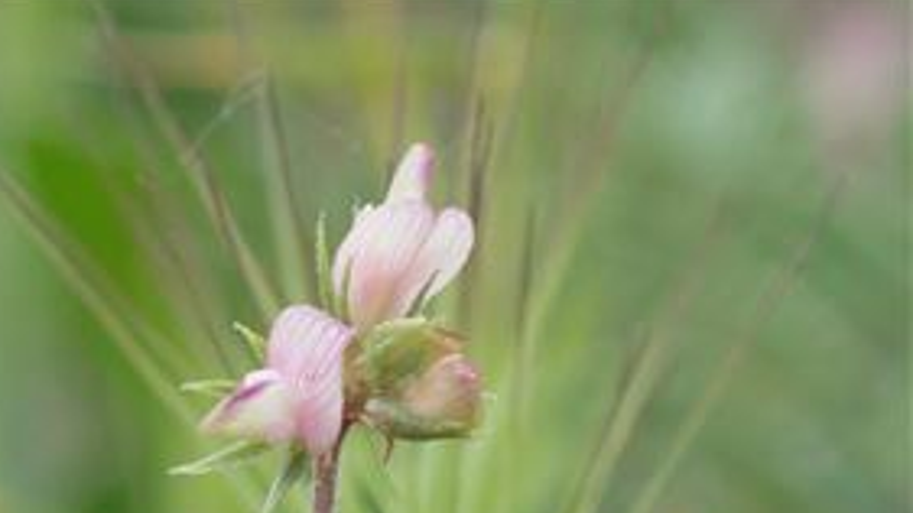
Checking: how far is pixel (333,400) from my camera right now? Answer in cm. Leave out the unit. 21.6
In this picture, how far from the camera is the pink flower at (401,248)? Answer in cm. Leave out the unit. 21.8
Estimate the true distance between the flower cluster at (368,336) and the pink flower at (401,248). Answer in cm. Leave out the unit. 0.4
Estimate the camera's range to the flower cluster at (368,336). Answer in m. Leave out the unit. 0.218
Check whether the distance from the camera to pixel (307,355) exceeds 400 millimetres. Nope
